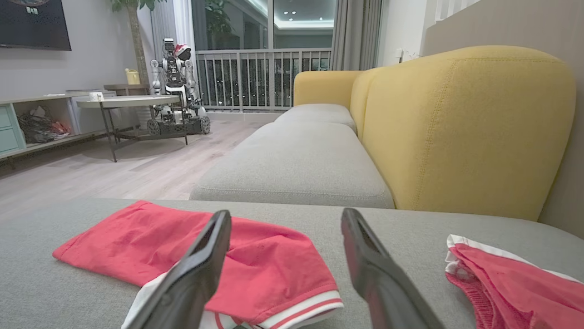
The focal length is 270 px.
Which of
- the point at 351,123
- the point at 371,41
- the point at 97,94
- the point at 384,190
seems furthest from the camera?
the point at 371,41

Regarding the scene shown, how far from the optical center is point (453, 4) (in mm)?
1585

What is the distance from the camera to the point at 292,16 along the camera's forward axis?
3696mm

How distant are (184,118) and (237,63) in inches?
57.05

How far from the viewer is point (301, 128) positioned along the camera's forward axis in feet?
4.373

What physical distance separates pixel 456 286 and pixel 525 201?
1.378 feet

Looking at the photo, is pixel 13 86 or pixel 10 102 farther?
pixel 13 86

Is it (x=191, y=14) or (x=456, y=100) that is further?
(x=191, y=14)

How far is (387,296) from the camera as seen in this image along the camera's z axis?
0.228 feet

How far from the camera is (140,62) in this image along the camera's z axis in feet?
10.796

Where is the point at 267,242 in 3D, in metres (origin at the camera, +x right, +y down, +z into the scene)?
(-0.023, 0.074, 0.256)

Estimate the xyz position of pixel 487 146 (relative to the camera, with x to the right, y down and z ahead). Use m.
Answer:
(0.401, -0.036, 0.571)

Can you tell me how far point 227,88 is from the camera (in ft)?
13.349

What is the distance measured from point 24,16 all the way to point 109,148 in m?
1.257

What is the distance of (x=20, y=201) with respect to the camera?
56.82 inches

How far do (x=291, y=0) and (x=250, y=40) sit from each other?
2.465ft

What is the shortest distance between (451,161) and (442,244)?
0.266 meters

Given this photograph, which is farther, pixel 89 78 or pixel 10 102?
pixel 89 78

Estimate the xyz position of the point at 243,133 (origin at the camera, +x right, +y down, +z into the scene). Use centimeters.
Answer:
(-54.1, -34.4, 305.9)

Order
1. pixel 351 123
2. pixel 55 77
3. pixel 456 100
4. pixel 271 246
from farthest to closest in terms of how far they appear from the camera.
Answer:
pixel 55 77, pixel 351 123, pixel 456 100, pixel 271 246

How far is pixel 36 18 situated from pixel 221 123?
82.23 inches

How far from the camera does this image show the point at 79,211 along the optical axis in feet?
1.668

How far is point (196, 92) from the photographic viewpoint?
322.7 centimetres
